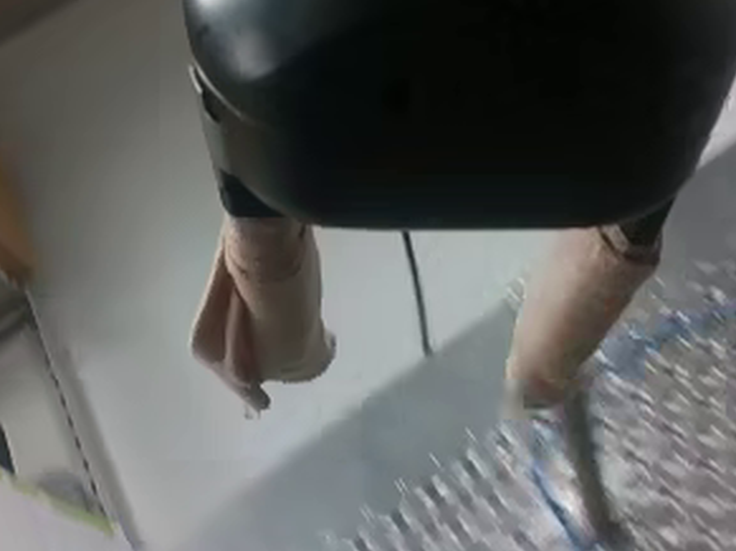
Input: Camera distance of the post located at x=593, y=468?
a) 0.9 feet
b) 0.5 feet
Output: a)
Input: Camera-to-point at x=274, y=534 range?
a) 2.3 feet
b) 1.2 feet
Output: b)
Input: Checking: how far is the point at x=142, y=104 from my camera right now?
a) 22.7 feet
b) 5.9 feet
c) 44.4 feet
d) 11.6 feet
Output: b)
Input: Depth order question: does the point at x=94, y=238 come after the point at x=173, y=456 going away from the camera?
a) No
b) Yes
Output: b)
Input: The point at x=26, y=26 is further than the point at x=142, y=266 by how much?
a) 1.2 feet
b) 4.3 feet
c) 2.3 feet
Output: c)
Input: Work out how far the post located at x=593, y=468 is from the point at x=185, y=291.
a) 4.0 feet
b) 1.5 feet
c) 2.4 feet
d) 0.9 feet
Output: a)
